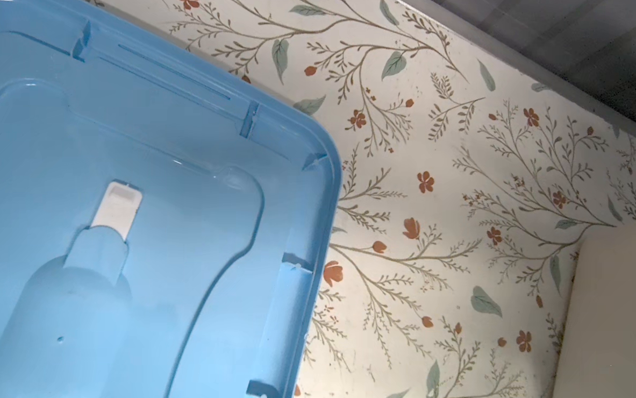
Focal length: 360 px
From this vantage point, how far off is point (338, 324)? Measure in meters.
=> 0.236 m.
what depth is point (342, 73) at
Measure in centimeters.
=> 29.3 cm.
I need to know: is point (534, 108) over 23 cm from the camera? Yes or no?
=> Yes.
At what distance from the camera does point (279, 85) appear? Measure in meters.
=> 0.268 m.
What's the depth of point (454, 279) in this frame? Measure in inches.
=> 11.1 in.
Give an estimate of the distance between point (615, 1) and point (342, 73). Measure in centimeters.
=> 26.0 cm.
